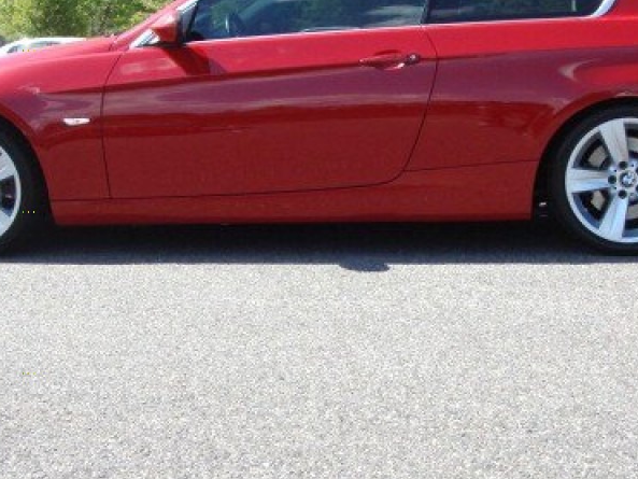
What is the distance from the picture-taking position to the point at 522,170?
5837 millimetres

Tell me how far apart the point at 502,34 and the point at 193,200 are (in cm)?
171

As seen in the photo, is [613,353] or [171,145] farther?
[171,145]

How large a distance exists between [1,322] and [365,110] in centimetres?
198

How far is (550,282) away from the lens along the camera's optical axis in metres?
5.38

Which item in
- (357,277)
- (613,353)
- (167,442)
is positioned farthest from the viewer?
(357,277)

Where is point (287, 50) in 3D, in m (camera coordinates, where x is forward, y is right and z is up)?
(5.92, -0.15, 0.91)

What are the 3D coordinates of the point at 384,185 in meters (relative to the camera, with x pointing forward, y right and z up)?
(5.91, 0.32, 0.26)

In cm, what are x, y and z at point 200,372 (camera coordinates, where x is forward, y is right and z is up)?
(416, -40, -45)

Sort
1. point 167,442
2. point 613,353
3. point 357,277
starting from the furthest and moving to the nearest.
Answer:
point 357,277, point 613,353, point 167,442

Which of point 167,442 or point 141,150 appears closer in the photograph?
point 167,442

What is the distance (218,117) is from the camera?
234 inches

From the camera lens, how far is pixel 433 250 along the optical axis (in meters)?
6.21

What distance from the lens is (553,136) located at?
231 inches

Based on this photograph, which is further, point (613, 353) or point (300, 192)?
point (300, 192)

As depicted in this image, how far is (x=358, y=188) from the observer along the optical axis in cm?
592

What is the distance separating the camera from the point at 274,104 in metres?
5.89

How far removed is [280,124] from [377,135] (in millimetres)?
468

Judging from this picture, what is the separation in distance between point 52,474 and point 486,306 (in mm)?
2211

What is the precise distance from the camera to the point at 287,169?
5940 millimetres

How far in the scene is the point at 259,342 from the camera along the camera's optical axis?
14.9ft

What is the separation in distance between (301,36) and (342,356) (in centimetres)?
216

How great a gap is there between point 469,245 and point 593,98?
40.3 inches
